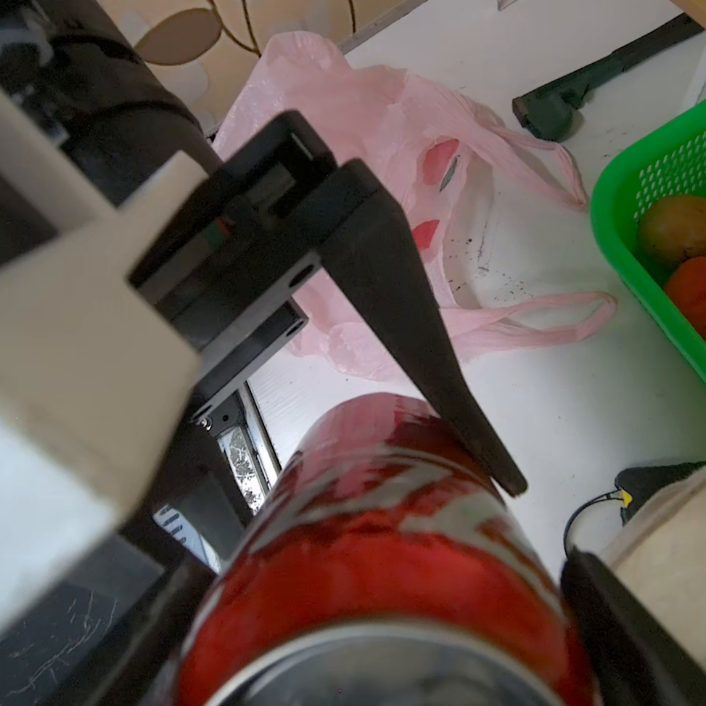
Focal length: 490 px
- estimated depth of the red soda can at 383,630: 5.8cm
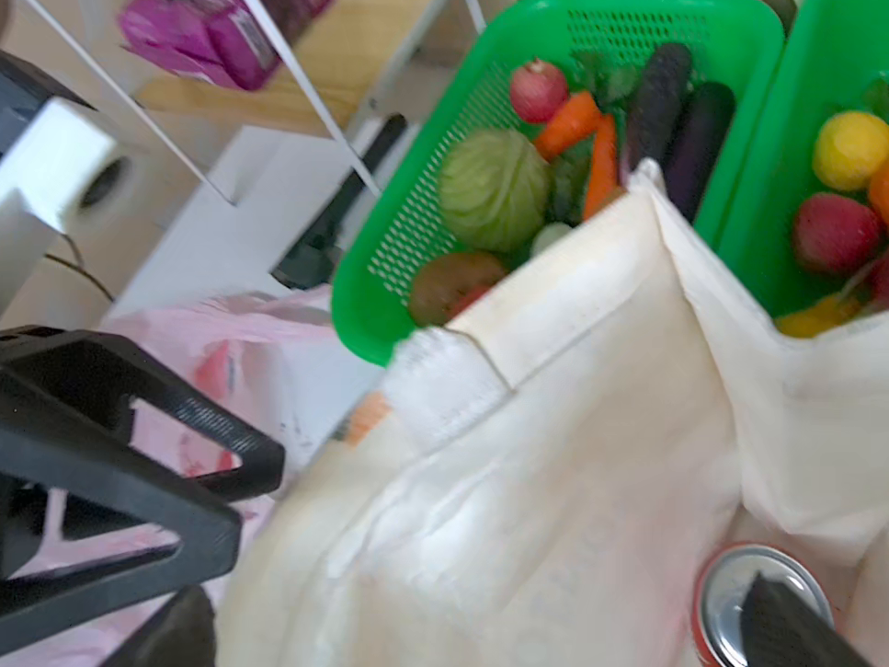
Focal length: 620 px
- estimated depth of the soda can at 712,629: 27.4cm
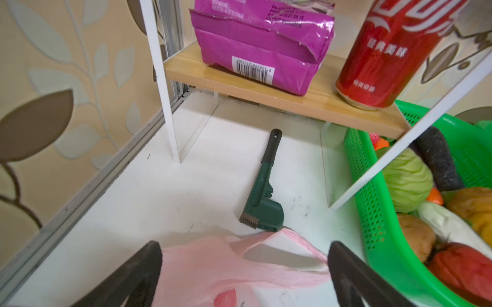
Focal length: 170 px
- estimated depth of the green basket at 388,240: 18.1cm
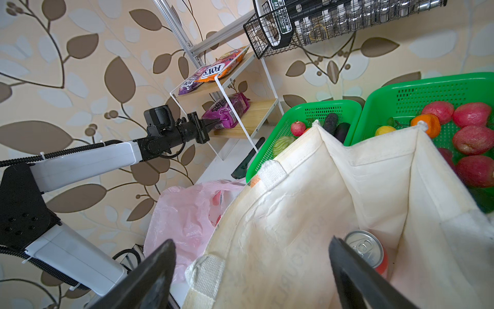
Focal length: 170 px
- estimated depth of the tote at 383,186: 22.3cm
